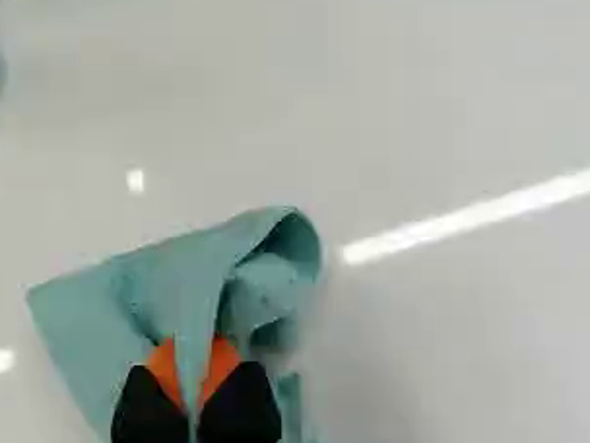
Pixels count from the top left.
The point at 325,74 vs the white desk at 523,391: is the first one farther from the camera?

Yes.

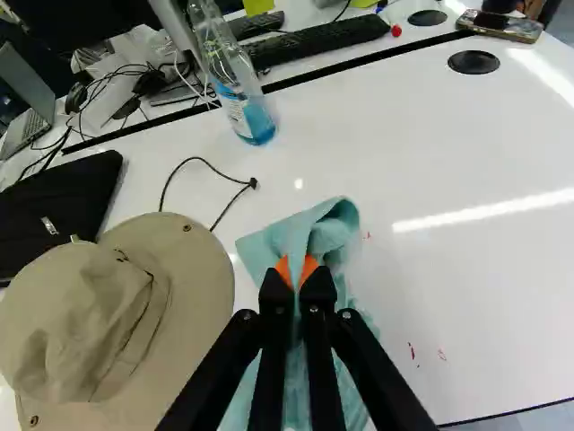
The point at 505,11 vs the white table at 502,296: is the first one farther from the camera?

Yes.

